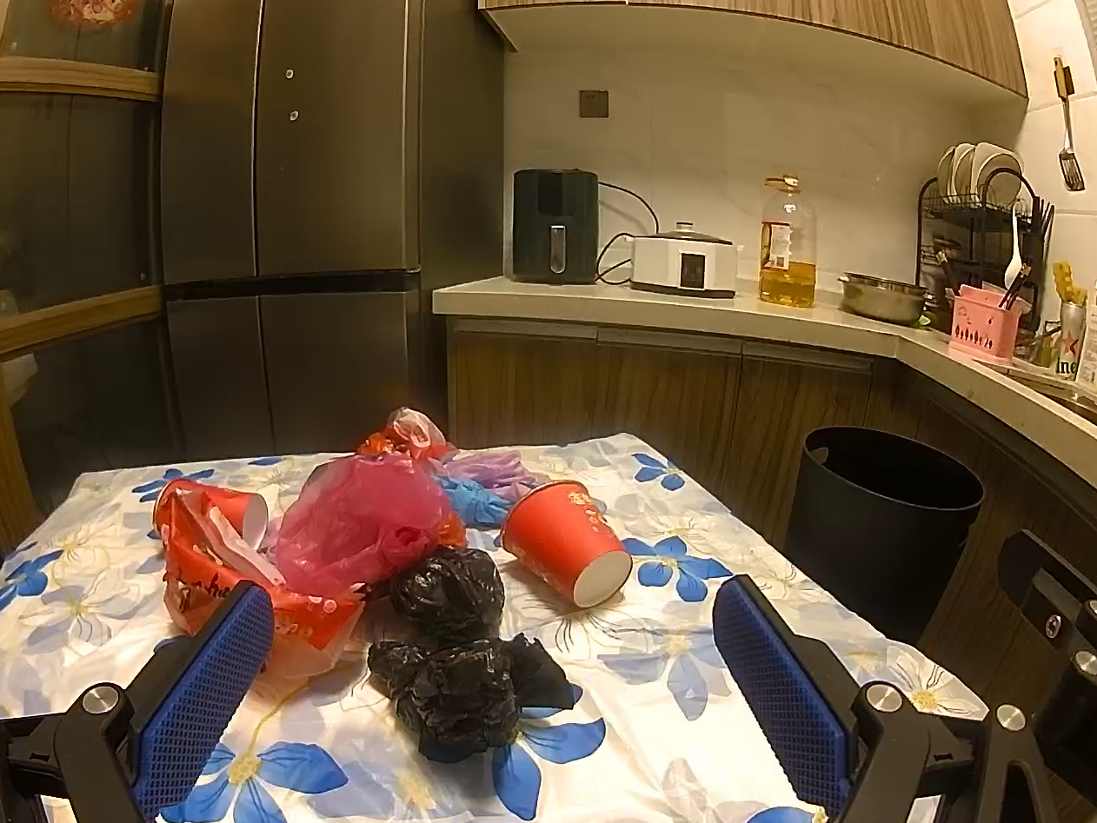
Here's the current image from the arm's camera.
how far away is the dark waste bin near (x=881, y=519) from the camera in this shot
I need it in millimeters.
382 mm.

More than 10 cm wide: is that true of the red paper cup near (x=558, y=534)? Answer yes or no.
No.

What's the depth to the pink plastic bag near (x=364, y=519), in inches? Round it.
13 in.

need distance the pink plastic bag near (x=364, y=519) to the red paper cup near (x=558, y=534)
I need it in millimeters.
137 mm.

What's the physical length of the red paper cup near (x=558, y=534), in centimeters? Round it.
10 cm.

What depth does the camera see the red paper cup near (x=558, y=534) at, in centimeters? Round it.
37 cm.

